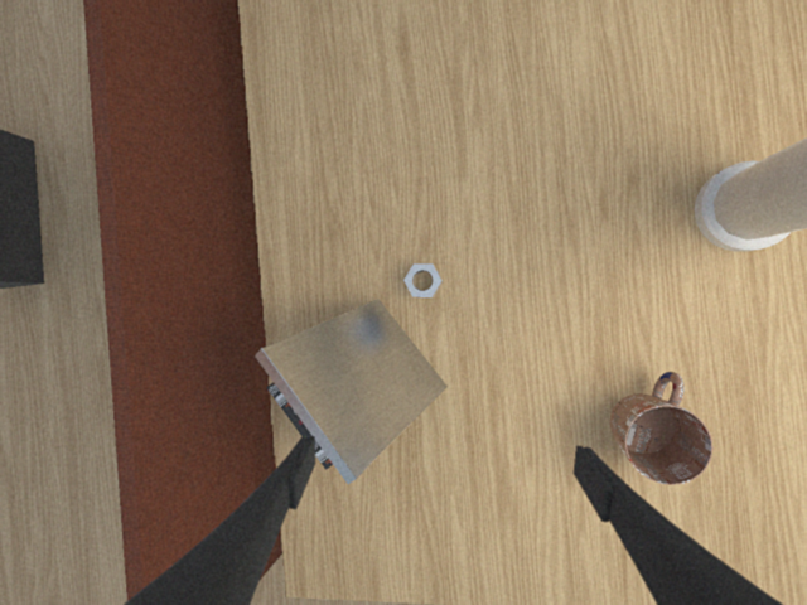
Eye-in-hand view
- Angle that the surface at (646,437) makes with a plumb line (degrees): 90°
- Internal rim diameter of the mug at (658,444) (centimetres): 7.1cm
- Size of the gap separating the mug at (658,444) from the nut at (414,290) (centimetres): 23.2cm
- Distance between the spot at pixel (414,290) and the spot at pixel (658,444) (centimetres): 31.3cm
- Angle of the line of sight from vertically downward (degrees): 12°
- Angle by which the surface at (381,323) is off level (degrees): 69°
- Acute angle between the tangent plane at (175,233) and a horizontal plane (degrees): 90°
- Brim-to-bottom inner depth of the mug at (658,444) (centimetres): 7.3cm
